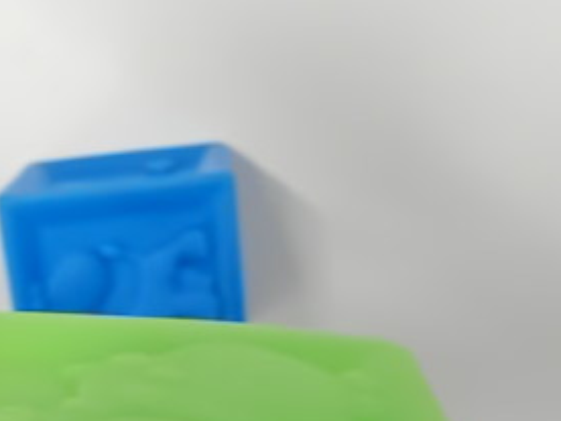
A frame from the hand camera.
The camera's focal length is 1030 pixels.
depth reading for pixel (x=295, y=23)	27.9cm
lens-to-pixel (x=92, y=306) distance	23.7cm
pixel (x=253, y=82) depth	28.1cm
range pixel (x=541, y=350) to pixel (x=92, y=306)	13.5cm
